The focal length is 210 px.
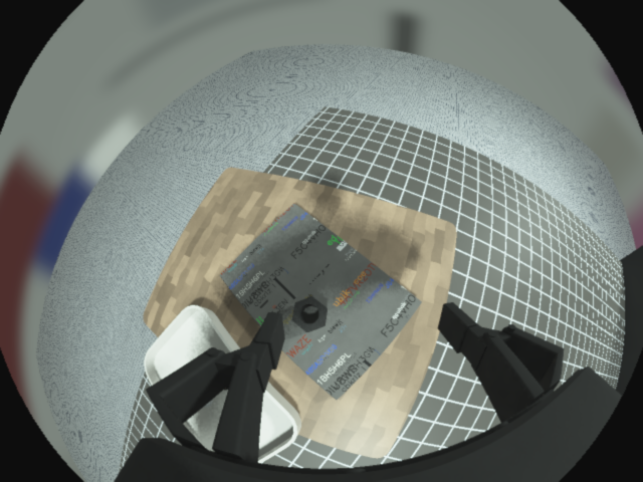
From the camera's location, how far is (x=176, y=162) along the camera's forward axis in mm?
1675

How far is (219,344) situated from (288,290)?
0.12m

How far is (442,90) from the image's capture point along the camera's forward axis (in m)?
1.79

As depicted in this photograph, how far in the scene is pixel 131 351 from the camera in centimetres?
90.3

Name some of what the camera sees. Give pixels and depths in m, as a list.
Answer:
- nut (299,313): 0.204 m
- book (335,281): 0.228 m

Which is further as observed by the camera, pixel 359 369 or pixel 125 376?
pixel 125 376

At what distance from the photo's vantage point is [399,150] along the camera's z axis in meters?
0.33

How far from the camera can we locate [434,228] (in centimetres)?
25.7

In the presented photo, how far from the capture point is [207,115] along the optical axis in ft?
6.67

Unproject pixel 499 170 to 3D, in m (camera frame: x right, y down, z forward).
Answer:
(0.349, -0.139, 0.291)

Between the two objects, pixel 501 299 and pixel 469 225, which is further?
pixel 469 225

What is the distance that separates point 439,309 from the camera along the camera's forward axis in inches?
8.35

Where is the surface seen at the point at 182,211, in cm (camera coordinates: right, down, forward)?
(-105.7, -22.5, 134.9)

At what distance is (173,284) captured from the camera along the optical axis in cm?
26.5

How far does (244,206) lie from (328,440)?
13.35 inches

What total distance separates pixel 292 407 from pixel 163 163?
251.6 cm

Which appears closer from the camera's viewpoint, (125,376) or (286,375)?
(286,375)

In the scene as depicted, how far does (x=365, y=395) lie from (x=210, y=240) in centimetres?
29.4
